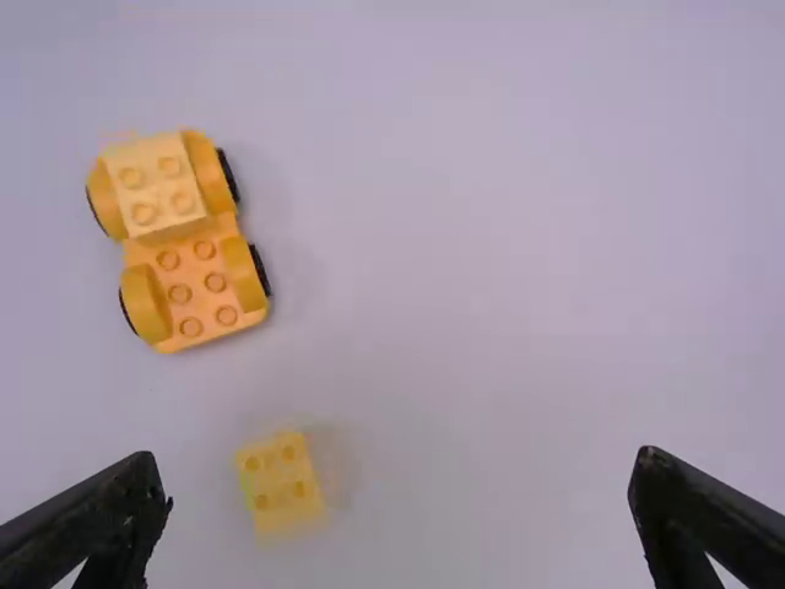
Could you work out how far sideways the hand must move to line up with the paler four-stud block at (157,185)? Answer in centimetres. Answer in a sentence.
In the left-right direction, the paler four-stud block at (157,185) is displaced from the claw by 9.8 centimetres to the left.
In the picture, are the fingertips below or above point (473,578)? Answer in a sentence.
In the picture, the fingertips are above point (473,578).
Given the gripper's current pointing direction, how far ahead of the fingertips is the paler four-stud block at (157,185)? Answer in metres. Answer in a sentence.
Measured along the approach axis, the fingertips are short of the paler four-stud block at (157,185) by 0.126 metres.
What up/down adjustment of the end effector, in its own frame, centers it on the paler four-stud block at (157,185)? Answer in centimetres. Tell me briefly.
It's 2.9 centimetres up in the gripper's frame.
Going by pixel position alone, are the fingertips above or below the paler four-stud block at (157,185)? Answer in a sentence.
The fingertips appear below the paler four-stud block at (157,185) in the picture.
